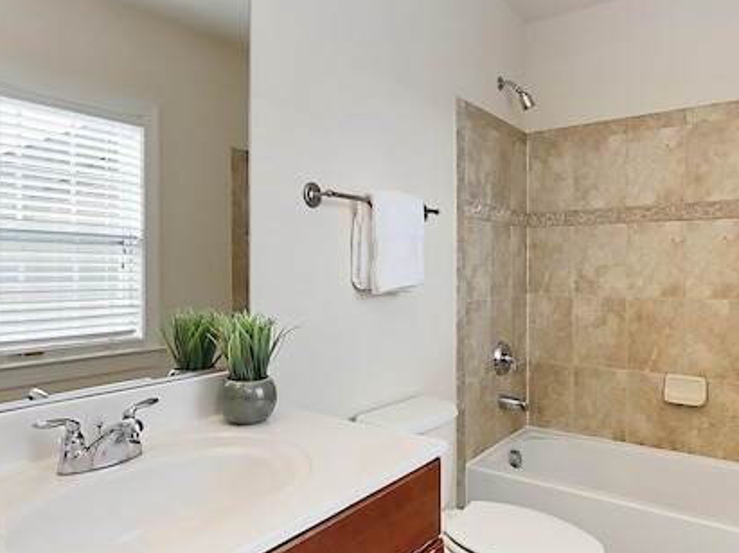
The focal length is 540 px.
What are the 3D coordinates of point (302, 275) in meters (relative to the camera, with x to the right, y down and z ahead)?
(-0.19, 0.00, 1.58)

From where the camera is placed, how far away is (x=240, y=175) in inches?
55.5

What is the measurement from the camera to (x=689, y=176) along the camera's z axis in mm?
2388

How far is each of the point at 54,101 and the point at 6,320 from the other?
0.43 metres

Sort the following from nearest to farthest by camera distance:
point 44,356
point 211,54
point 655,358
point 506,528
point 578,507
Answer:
point 44,356 → point 211,54 → point 506,528 → point 578,507 → point 655,358

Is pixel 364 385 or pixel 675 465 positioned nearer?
pixel 364 385

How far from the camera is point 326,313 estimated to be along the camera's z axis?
1662 millimetres

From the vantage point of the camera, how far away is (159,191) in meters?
1.28

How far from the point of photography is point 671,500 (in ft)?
7.70

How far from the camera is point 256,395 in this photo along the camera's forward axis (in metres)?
1.23

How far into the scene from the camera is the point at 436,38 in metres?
2.16

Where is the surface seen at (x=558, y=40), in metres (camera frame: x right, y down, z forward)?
(0.98, -1.22, 2.76)

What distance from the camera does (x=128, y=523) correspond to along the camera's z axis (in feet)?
3.15

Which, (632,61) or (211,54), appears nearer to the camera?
(211,54)

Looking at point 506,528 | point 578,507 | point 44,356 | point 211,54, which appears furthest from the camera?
point 578,507

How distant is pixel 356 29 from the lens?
5.79 ft

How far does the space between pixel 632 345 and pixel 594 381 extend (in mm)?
258

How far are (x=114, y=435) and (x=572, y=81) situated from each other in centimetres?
261

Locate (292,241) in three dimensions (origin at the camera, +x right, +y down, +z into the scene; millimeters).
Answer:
(-214, -98, 1542)

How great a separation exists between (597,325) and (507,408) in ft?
1.98

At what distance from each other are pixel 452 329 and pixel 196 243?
122cm

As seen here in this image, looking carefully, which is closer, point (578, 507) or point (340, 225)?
point (340, 225)

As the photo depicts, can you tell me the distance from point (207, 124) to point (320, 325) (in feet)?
2.11
